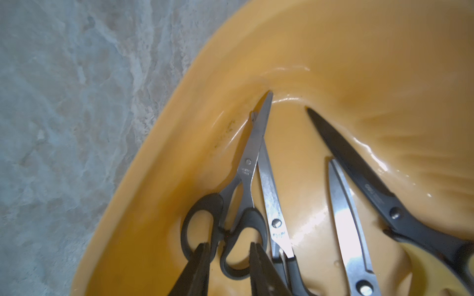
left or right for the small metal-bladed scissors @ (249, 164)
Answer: I'd say right.
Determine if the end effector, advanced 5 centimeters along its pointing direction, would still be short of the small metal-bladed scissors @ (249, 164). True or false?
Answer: false
